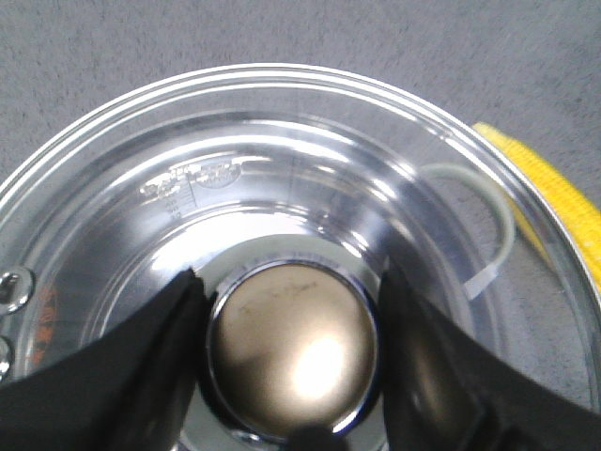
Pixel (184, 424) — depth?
10.4 cm
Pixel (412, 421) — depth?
9.2 cm
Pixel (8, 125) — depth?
39.4 cm
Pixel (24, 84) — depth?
41.4 cm
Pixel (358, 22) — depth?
48.4 cm
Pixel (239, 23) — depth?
46.8 cm
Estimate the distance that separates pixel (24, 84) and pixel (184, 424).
41.1 cm
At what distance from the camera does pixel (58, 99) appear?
41.1 cm
